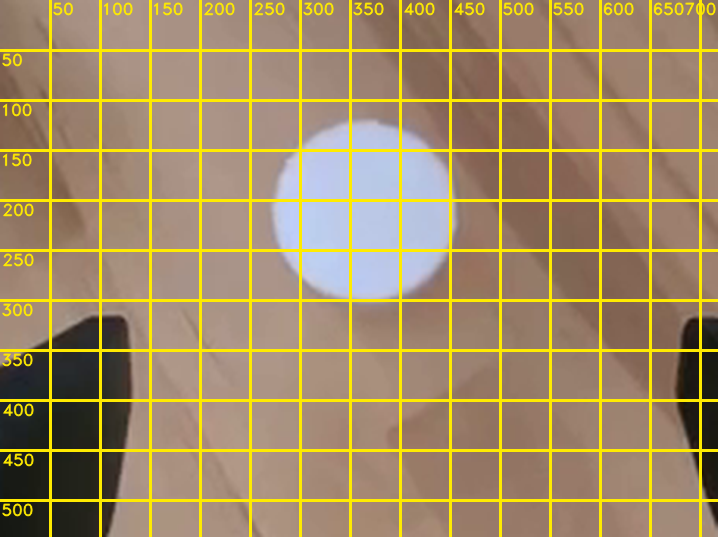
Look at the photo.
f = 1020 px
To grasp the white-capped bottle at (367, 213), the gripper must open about 4 centimetres.
